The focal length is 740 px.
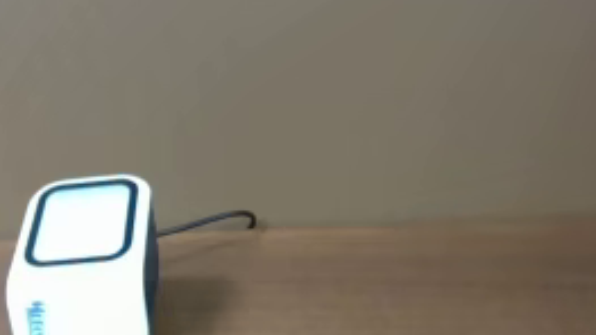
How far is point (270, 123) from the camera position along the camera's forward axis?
1.993 feet

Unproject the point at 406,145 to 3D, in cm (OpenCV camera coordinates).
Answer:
(8.5, -1.6, 60.3)

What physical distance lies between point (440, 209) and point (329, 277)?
0.419 ft

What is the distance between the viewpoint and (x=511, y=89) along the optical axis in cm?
58.0

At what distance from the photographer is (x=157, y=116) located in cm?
61.4

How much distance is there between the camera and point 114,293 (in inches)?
17.40

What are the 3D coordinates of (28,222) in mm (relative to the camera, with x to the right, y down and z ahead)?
(-185, 38, 491)

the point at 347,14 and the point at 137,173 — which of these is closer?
the point at 347,14

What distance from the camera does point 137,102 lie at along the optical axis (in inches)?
24.06

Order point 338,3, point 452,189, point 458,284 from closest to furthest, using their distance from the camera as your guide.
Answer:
point 458,284, point 338,3, point 452,189

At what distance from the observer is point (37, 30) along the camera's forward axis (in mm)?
597

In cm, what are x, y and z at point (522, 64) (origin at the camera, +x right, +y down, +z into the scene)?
(16.5, -7.5, 57.2)

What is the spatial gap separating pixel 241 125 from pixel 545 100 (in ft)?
0.773

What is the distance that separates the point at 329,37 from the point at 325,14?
17mm

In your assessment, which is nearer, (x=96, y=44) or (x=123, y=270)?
(x=123, y=270)

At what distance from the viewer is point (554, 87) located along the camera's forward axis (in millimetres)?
576

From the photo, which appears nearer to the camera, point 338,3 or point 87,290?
point 87,290

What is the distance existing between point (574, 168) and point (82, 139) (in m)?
0.404

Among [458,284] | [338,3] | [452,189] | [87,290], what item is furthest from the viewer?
[452,189]

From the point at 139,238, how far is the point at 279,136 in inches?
7.06

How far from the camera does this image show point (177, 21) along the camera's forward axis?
23.00 inches

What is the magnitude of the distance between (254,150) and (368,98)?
0.334 ft

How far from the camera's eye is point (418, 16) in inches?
22.31
